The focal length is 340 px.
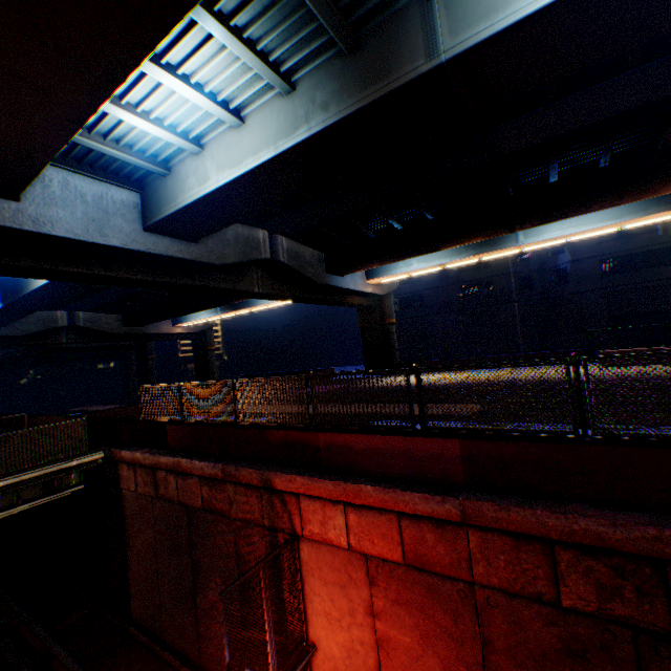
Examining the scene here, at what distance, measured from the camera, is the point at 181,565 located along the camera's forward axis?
10.2 metres

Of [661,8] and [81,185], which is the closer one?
[661,8]

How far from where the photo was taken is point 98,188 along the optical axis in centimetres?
1073

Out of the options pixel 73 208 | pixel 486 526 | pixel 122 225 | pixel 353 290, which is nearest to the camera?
pixel 486 526

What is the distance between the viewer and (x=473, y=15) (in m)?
5.81

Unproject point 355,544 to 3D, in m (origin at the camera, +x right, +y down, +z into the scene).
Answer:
(0.41, 4.21, 6.76)

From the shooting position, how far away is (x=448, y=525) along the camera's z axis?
18.8ft

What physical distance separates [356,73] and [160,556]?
14515 mm

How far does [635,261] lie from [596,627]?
35.3 meters

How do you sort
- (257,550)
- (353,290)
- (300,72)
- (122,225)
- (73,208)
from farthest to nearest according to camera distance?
(353,290) → (122,225) → (73,208) → (257,550) → (300,72)

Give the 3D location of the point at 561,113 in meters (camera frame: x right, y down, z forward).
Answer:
(7.74, -7.60, 11.50)

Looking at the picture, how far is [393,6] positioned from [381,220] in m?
11.3

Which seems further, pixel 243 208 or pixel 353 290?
pixel 353 290

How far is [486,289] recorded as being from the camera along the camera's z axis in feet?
119

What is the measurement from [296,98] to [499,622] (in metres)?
11.1

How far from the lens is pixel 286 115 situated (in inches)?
321

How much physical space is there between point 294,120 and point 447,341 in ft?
109

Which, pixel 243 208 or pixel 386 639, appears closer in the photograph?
pixel 386 639

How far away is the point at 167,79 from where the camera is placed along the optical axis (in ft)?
23.8

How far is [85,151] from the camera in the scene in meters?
9.87

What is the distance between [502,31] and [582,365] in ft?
18.5

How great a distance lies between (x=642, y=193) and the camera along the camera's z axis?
13703mm

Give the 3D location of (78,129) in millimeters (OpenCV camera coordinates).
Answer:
(-5196, -4159, 6773)
